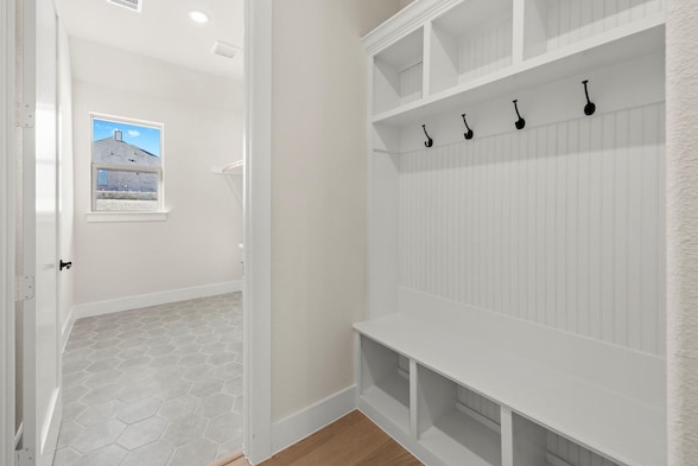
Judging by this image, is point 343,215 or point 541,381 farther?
point 343,215

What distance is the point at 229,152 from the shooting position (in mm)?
4365

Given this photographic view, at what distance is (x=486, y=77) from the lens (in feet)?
4.46

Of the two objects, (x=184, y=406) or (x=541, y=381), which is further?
(x=184, y=406)

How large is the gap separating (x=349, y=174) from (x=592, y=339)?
4.49 ft

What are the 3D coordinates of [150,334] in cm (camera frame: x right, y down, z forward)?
(-185, 95, 298)

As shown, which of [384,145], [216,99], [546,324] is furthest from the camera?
[216,99]

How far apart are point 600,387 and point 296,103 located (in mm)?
1808

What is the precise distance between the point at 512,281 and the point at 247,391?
1359 millimetres

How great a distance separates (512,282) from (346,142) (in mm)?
1146

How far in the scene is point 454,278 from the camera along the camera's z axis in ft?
5.90

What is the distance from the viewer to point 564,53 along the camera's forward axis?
3.71 ft

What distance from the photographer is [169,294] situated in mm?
3937

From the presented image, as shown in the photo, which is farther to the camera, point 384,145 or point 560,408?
point 384,145

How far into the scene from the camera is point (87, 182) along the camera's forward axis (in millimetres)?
3463

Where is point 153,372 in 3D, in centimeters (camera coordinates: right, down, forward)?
(-141, 101, 232)

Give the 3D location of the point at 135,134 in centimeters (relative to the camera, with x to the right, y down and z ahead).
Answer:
(-252, -116, 379)

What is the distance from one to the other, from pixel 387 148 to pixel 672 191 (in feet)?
5.93

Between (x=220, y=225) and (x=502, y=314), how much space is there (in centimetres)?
376

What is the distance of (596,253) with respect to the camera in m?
1.28

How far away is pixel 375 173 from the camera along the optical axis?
1.98 meters

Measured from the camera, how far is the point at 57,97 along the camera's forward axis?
1679 mm

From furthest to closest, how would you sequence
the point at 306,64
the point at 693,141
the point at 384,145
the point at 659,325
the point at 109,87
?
the point at 109,87
the point at 384,145
the point at 306,64
the point at 659,325
the point at 693,141
